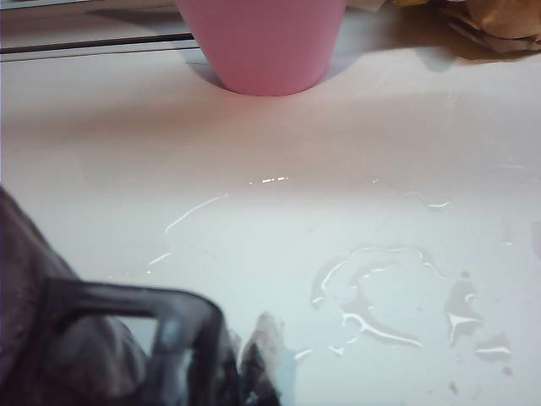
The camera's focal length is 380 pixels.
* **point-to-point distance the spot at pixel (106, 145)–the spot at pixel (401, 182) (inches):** 7.2
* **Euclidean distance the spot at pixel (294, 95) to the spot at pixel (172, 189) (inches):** 4.3
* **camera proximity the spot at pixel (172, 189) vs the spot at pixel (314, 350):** spot at pixel (314, 350)
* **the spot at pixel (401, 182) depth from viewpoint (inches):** 7.6
